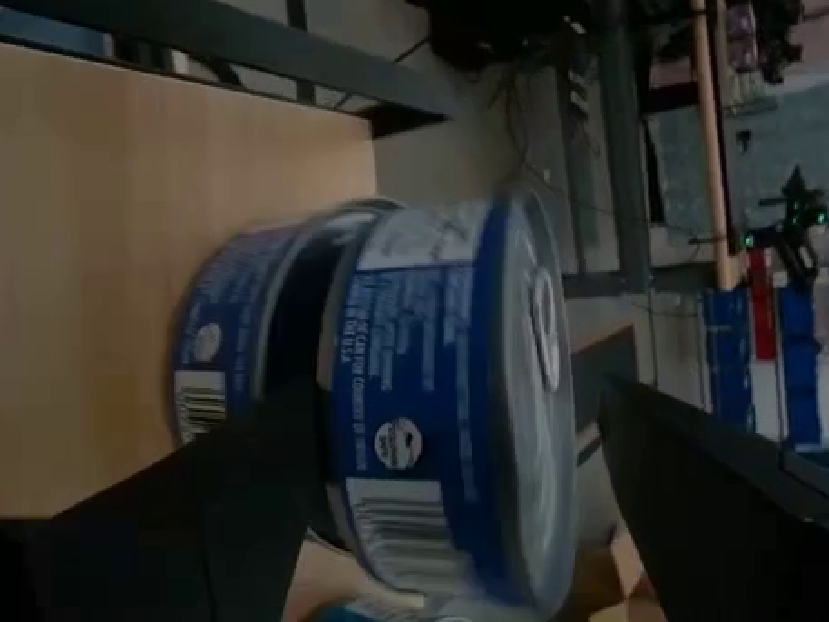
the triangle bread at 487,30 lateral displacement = triangle bread not found
